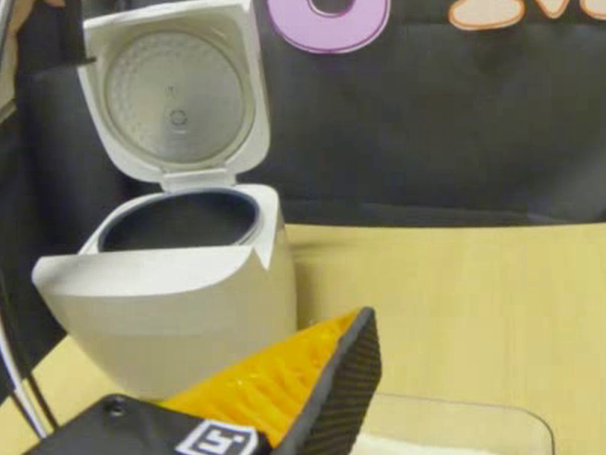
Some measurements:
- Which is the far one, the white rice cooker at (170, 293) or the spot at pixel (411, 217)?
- That's the spot at pixel (411, 217).
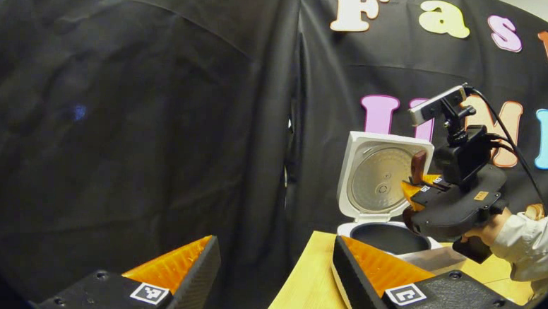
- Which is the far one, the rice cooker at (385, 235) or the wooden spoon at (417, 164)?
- That's the rice cooker.
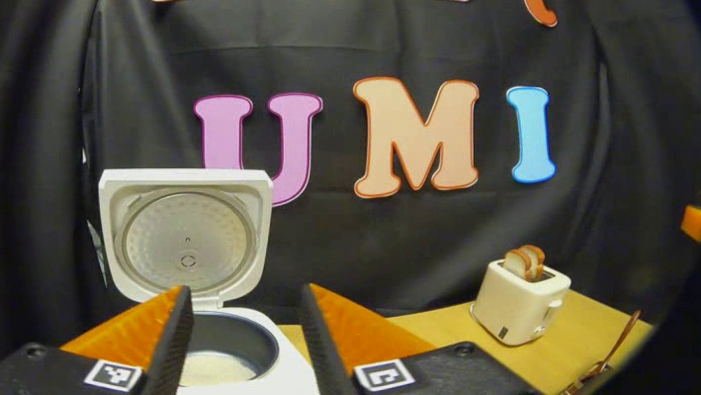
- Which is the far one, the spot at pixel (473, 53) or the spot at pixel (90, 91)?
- That's the spot at pixel (473, 53).
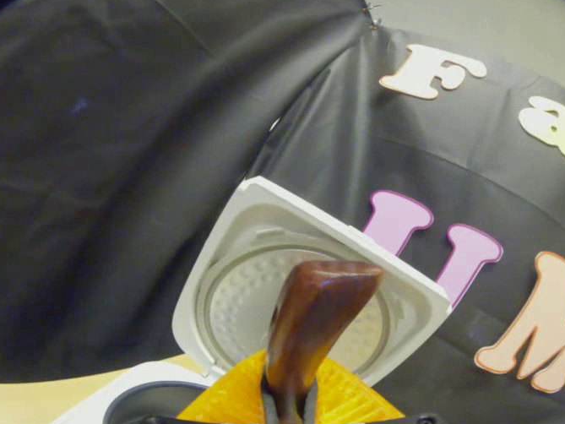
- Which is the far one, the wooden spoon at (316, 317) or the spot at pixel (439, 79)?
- That's the spot at pixel (439, 79).
